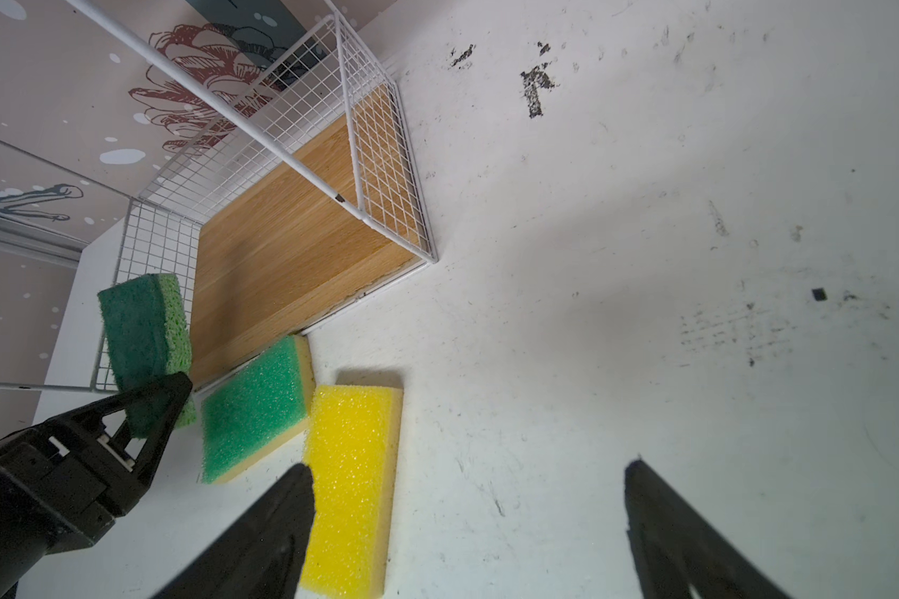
**Seen from the wrist camera, if the arm fetches the yellow sponge at [354, 458] and brings it back to the gripper's starting point, is the trip back a move to the left?**
no

**Suppose the lighter green sponge at [255, 402] gets flicked horizontally so it crosses the whole picture before leaving. Does it go left or right?**
right

